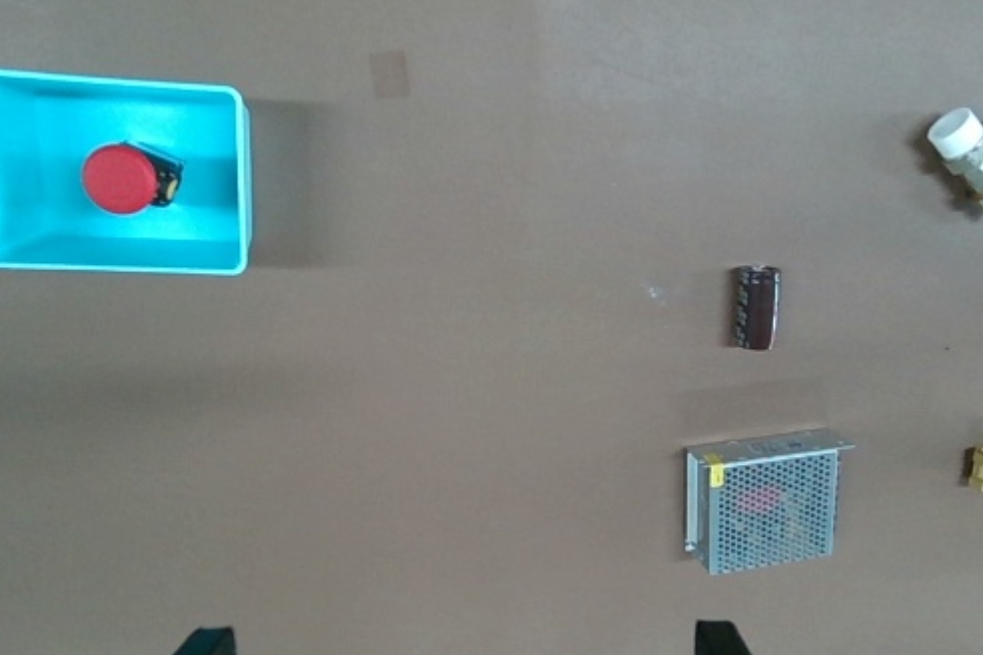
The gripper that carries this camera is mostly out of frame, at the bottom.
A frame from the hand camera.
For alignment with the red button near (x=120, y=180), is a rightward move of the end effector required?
Nope.
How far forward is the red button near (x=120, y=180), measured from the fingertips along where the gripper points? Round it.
0.28 meters.
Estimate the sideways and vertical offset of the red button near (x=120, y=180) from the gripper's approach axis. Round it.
Left: 0.21 meters; up: 0.13 meters.
